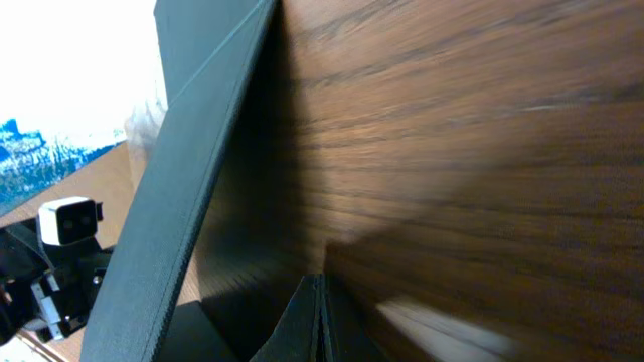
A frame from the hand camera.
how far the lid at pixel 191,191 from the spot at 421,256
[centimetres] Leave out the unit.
7.5
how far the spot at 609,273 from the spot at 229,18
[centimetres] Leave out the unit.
15.0
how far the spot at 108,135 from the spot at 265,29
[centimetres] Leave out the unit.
88.1
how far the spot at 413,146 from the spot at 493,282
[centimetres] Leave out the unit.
2.8
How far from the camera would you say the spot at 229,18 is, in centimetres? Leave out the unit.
14.2
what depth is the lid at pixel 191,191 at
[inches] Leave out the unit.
4.2
